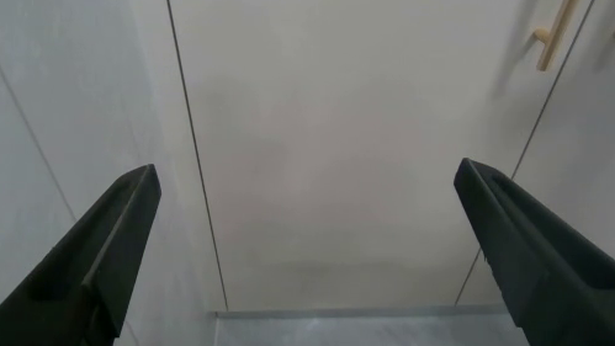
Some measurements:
depth of point [166, 331]:
42.5 cm
viewer distance to point [223, 25]:
35.9 cm
point [219, 56] distance from lens:
37.7 cm
dist point [212, 107] to point [223, 25]:
8.7 cm
point [212, 107] compared to point [367, 177], nearer:
Point [212, 107]
further back: point [165, 288] or point [181, 19]:
Point [165, 288]
point [219, 56] distance from point [367, 177]:
23.0 cm
